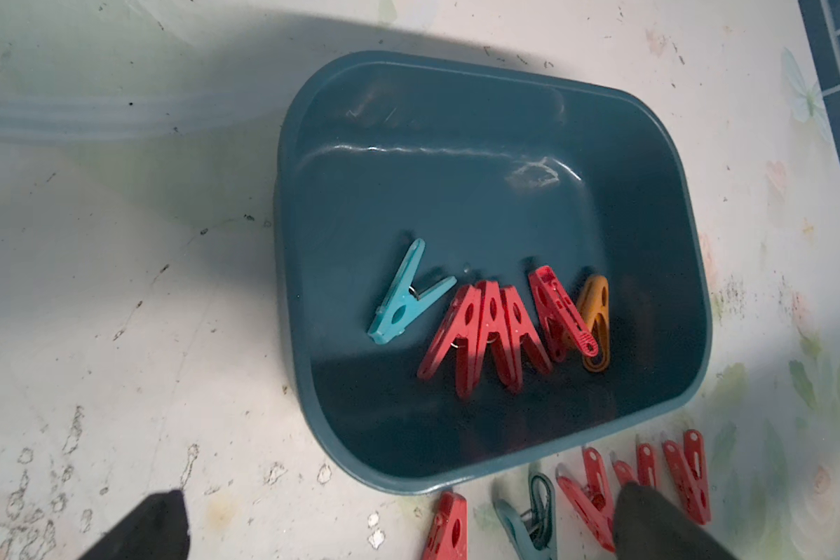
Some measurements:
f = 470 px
### If a scanner moves across this frame left to right, which of the orange clothespin at (594, 320) or the light teal clothespin at (405, 296) gets scanned earlier? Answer in JSON.
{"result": "the light teal clothespin"}

### Interpolating halfway from the orange clothespin at (594, 320) toward the light teal clothespin at (405, 296), is the new point to the right or left of where you started? Answer in JSON.
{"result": "left"}

